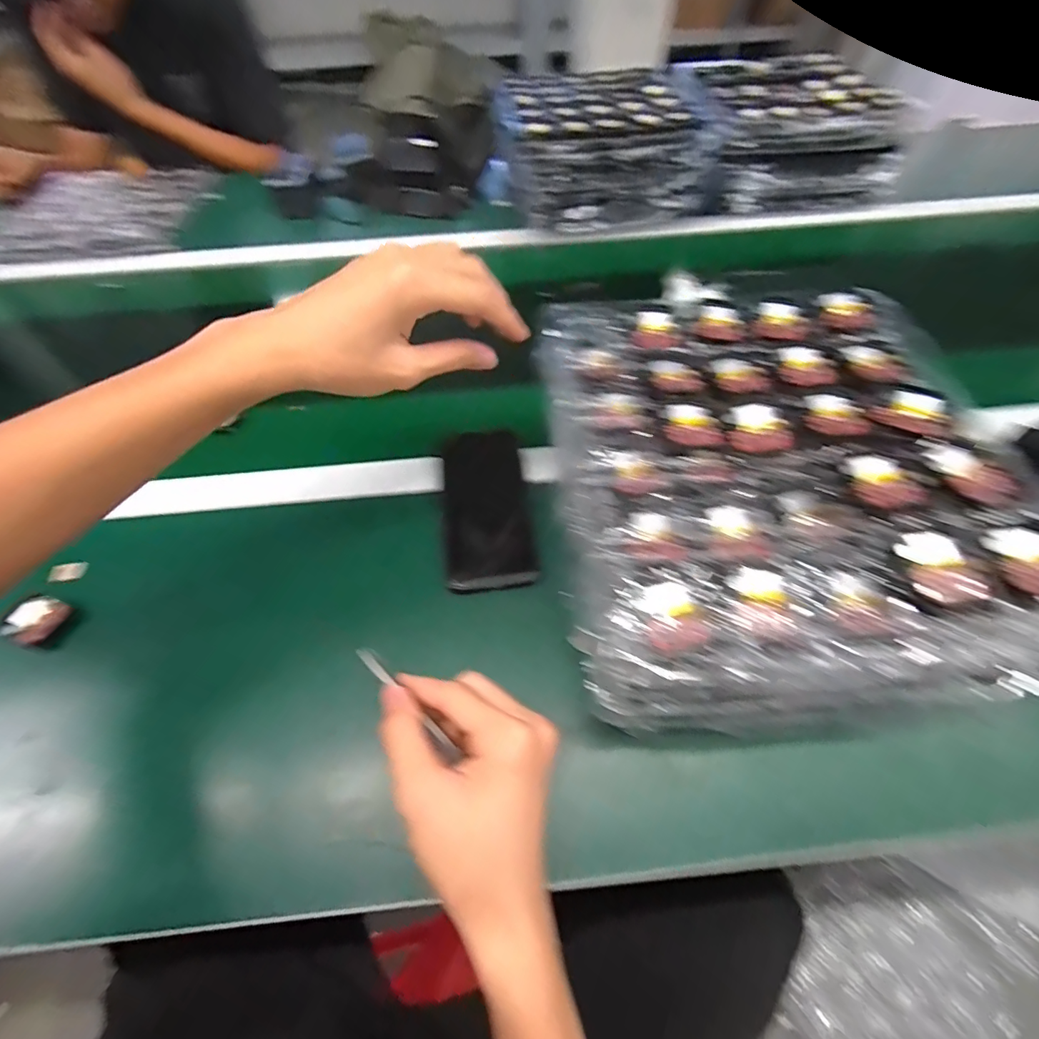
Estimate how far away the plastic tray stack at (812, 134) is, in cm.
77.8
